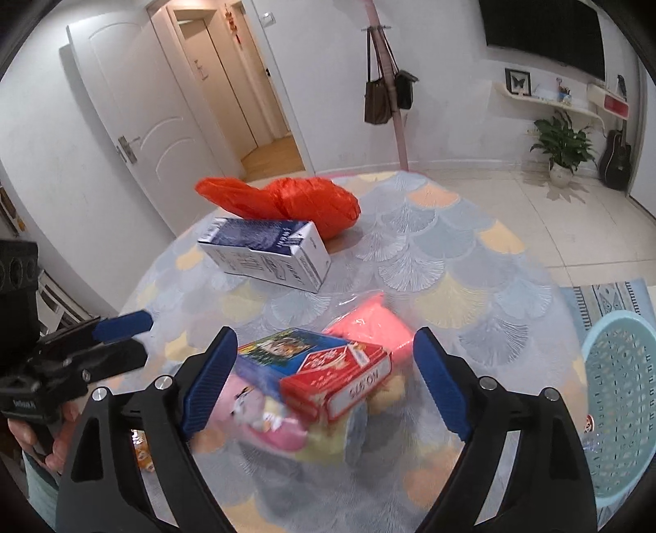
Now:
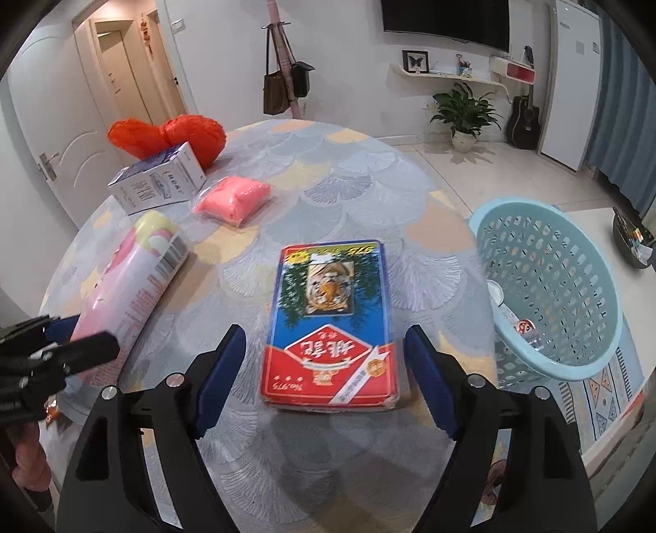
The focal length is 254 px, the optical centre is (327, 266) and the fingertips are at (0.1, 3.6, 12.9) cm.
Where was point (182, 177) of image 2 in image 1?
[305, 271]
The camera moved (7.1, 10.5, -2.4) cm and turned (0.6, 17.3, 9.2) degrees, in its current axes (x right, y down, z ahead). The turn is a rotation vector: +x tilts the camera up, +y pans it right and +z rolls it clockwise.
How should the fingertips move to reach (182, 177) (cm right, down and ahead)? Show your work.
Match in image 1: (305, 271)
Lens distortion: too large to triangulate
Depth by eye ≈ 21.7 cm
Right of the camera ≈ -14.9 cm
Down from the camera ≈ -9.1 cm
Offset = (right, down, depth) - fingertips = (-14.9, -9.1, 21.7) - (0.1, 3.6, 12.9) = (-15.0, -12.7, 8.8) cm
Would the fingertips close on that exact spot? no
